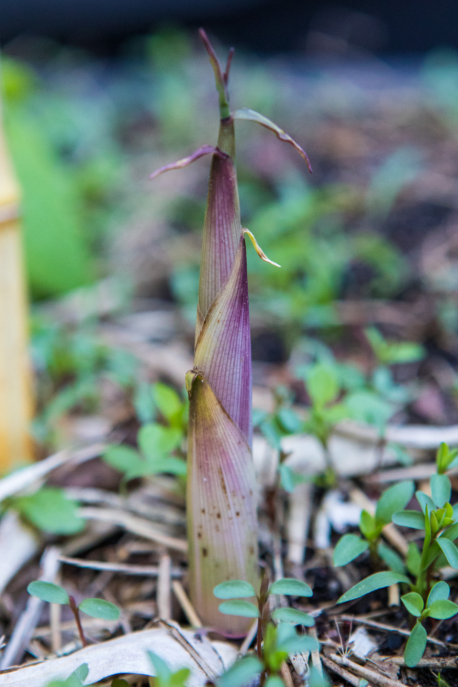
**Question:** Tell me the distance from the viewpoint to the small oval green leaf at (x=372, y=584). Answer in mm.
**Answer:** 213 mm from the camera.

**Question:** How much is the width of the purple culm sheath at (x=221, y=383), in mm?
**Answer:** 16 mm

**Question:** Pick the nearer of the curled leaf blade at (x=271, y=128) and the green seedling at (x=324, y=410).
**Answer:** I'd say the curled leaf blade.

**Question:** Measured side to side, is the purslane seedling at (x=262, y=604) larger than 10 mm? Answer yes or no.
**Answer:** Yes

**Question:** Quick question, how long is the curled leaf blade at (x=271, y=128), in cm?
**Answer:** Roughly 2.2 cm at its longest.

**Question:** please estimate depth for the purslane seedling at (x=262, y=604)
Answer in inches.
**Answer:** Maybe 8.0 in.

